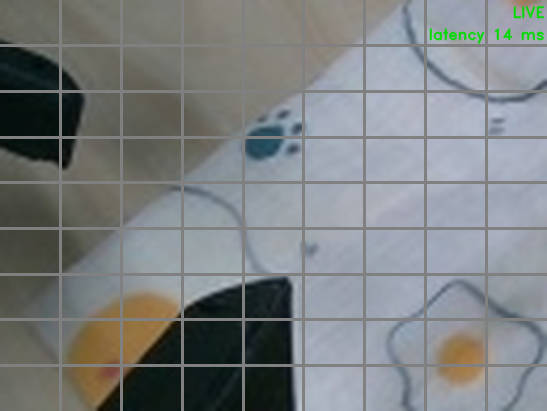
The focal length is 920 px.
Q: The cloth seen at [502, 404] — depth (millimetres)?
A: About 169 millimeters.
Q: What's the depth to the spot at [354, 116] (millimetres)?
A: I'd estimate 218 millimeters.
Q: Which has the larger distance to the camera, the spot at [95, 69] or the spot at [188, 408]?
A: The spot at [95, 69] is more distant.
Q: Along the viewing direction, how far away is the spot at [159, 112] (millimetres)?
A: It's 261 millimeters away.
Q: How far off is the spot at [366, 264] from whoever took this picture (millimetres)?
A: 197 millimeters.
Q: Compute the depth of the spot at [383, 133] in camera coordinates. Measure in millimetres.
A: 213 millimeters from the camera.
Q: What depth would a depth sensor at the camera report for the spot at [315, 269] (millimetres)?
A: Somewhere near 204 millimeters.
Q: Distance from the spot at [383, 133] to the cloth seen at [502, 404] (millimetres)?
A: My estimate is 72 millimeters.
